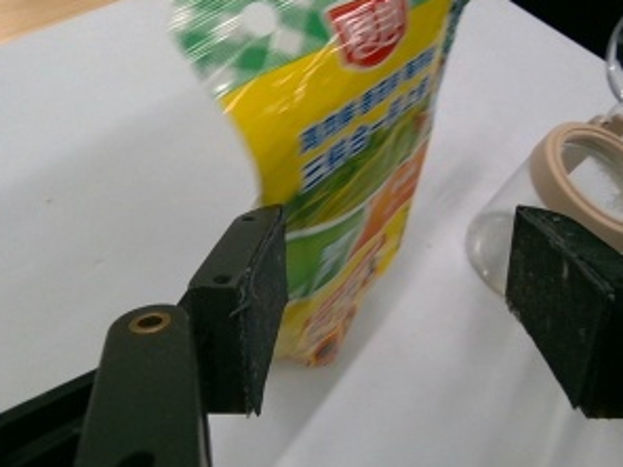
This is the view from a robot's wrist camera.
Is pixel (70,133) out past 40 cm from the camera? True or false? False.
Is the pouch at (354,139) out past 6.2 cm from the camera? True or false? True.
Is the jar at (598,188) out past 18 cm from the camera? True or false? True.
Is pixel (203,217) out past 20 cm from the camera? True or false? True.
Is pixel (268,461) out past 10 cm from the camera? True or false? True.
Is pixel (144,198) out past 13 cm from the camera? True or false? True.
